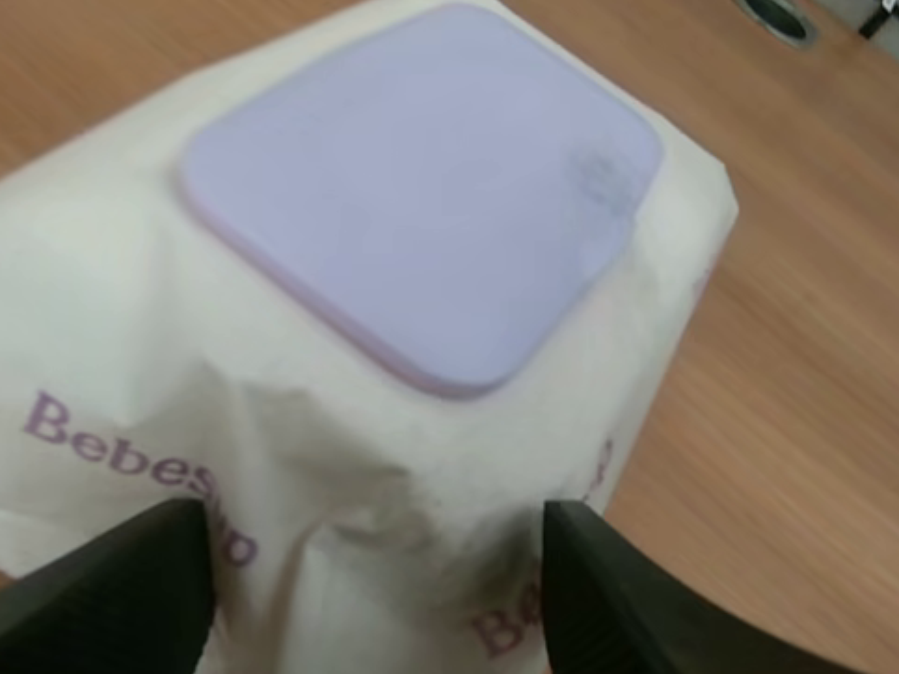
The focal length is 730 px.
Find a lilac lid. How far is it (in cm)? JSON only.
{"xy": [438, 183], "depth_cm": 13.3}
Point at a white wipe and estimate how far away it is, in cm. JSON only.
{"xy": [71, 360], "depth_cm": 10.7}
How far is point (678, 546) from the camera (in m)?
0.209
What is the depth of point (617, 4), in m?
0.414
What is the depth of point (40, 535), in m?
0.115
